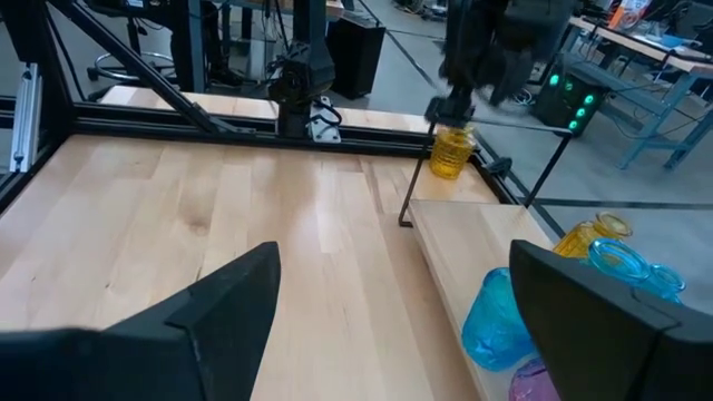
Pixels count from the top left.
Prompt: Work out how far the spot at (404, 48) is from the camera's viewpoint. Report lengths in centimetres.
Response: Estimated at 434.0 cm.

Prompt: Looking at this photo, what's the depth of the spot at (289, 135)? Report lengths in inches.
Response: Around 25.3 in.

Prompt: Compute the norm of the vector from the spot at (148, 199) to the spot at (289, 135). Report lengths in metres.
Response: approx 0.251 m

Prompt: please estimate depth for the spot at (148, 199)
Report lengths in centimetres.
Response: Approximately 48.8 cm.

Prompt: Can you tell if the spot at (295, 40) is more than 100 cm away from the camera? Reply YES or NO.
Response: NO

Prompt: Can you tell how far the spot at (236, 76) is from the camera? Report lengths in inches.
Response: The camera is 101.4 in from the spot at (236, 76).

